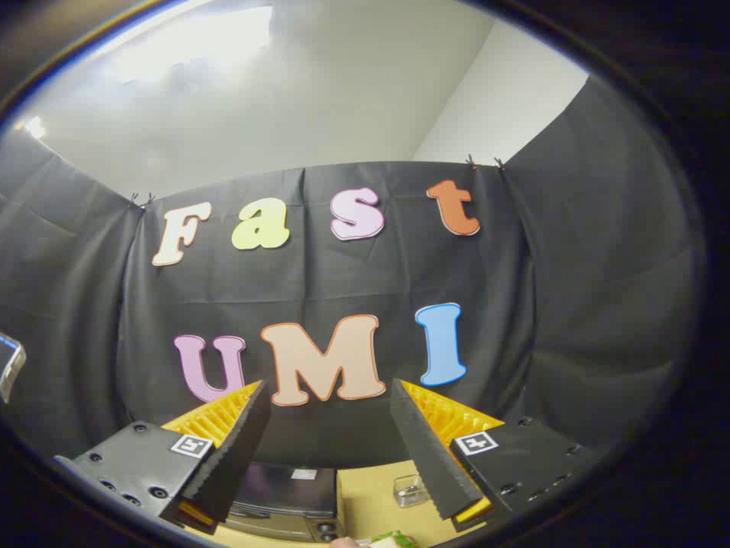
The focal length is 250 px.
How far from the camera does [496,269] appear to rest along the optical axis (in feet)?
2.814

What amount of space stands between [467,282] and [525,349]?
1.248 feet

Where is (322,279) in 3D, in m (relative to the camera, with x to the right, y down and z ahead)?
(-0.138, 0.021, 0.798)

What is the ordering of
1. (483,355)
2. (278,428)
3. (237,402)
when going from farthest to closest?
(483,355), (278,428), (237,402)

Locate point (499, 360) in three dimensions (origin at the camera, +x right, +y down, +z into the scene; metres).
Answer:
(0.486, 0.336, 0.737)

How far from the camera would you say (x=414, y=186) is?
97.5 cm

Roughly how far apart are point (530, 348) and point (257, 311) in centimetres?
100.2

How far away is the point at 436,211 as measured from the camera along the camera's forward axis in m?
0.932

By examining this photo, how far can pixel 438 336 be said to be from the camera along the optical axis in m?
0.763

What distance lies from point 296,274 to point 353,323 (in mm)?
257

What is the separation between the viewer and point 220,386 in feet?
2.110

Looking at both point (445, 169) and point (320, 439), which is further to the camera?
point (445, 169)

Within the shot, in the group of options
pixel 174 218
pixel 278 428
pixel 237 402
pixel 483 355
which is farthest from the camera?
pixel 174 218

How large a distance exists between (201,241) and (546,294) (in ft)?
4.464

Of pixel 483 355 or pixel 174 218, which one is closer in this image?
pixel 483 355

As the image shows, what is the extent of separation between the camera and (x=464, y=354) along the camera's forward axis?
2.461 feet

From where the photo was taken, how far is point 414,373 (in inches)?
28.33

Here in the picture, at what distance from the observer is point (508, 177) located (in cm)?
99.3

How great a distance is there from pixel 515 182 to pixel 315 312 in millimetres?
1098

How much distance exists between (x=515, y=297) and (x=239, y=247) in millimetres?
1047

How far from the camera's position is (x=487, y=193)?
0.969 m

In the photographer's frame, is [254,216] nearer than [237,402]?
No

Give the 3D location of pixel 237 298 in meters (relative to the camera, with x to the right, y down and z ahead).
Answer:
(-0.423, 0.092, 0.750)
